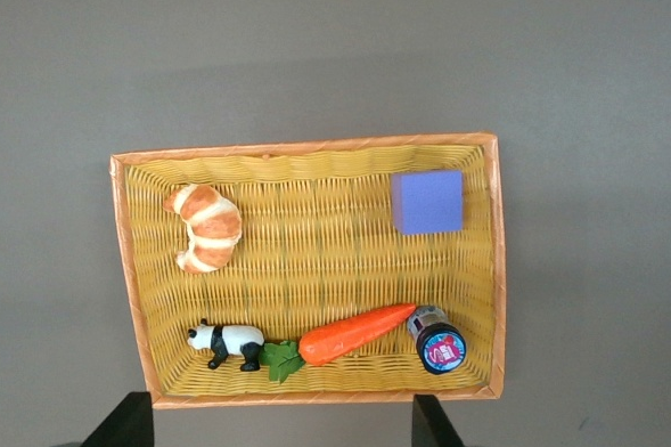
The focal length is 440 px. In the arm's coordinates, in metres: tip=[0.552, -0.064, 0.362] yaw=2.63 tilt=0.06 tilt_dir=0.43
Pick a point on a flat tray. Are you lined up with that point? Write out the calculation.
Flat tray: pixel (318, 250)
Where the gripper would land: (312, 264)
Gap right in the picture: about 0.007 m
Gap up in the picture: about 0.016 m
Picture right, in the arm's axes = (cos(yaw), sin(yaw)) = (cos(2.63), sin(2.63)) = (-0.872, 0.490)
Picture up, in the arm's axes = (-sin(yaw), cos(yaw)) = (-0.490, -0.872)
Move = gap right * picture right + gap up * picture up = 0.007 * (-0.872, 0.490) + 0.016 * (-0.490, -0.872) = (-0.014, -0.011) m
Target = tip + move = (0.552, -0.064) + (-0.014, -0.011) = (0.538, -0.075) m
Distance to move = sqrt((-0.014)^2 + (-0.011)^2) = 0.018 m
Lined up (within 0.02 m)? 0.018 < 0.02, so yes
